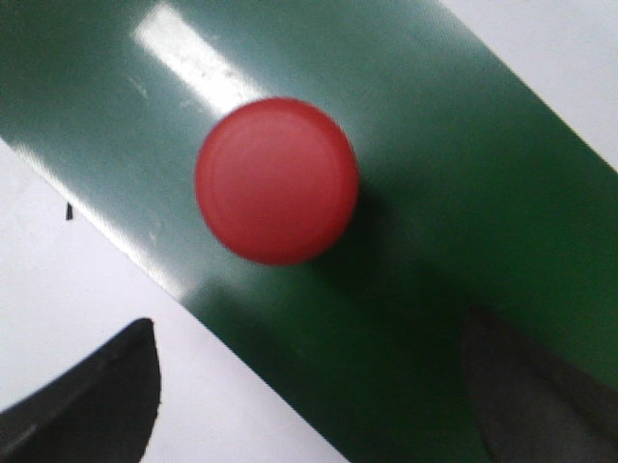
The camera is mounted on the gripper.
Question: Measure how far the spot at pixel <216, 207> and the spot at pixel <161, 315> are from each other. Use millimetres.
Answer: approx. 184 millimetres

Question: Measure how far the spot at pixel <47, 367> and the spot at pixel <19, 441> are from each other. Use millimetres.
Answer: approx. 229 millimetres

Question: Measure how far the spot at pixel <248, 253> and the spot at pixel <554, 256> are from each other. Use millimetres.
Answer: approx. 130 millimetres

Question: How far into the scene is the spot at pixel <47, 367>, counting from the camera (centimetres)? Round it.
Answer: approx. 27 centimetres

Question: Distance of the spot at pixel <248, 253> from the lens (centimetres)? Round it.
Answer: approx. 10 centimetres

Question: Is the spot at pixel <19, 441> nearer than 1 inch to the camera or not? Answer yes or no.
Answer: no

